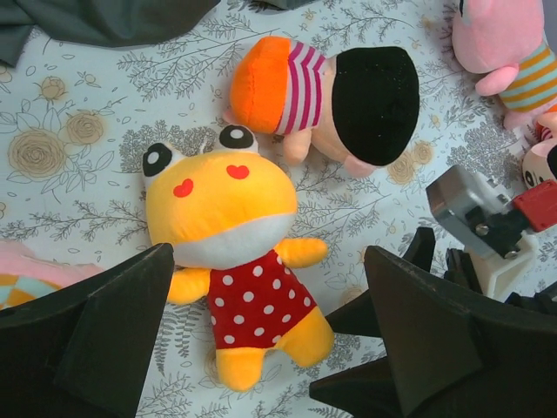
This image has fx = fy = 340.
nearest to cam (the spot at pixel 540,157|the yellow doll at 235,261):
The yellow doll at 235,261.
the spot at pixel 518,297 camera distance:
0.211 metres.
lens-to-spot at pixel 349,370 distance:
0.225 metres.
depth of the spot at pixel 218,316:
0.265 metres.
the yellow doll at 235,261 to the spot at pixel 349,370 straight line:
0.107 metres.
